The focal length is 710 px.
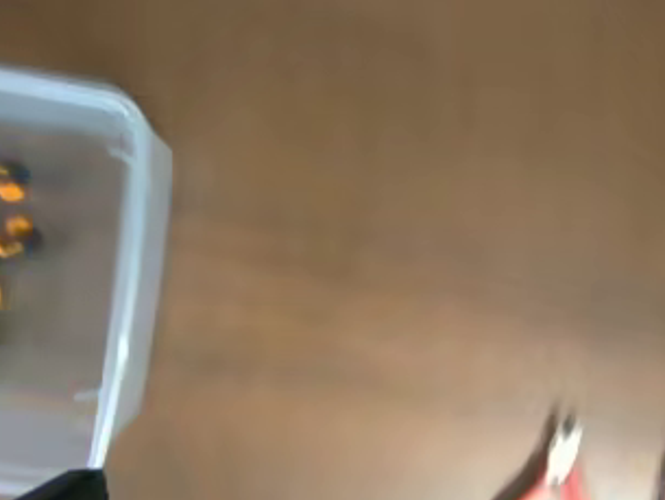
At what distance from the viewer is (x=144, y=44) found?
0.431 m

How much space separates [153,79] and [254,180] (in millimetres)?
81

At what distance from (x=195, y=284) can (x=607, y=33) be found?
29.4cm

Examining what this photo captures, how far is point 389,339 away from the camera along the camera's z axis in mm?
430

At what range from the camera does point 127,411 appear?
43.8 centimetres

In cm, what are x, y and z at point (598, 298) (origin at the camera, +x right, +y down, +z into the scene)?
(16.6, 3.0, 42.3)

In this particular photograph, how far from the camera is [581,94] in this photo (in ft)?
1.378

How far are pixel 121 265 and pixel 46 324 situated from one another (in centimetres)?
5.4

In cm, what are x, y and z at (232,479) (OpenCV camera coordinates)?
(-5.8, 13.7, 43.7)

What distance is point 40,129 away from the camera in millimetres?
434

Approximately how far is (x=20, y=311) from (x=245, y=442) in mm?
149

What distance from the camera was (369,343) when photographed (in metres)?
0.430

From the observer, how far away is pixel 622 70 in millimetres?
419

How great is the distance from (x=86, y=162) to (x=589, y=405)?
33.5 centimetres

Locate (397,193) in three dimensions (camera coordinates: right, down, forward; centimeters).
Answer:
(4.1, -3.4, 42.7)

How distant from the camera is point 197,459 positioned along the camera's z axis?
1.434 feet

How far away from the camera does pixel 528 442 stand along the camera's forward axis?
42.8 cm

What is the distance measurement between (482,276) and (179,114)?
0.666 ft
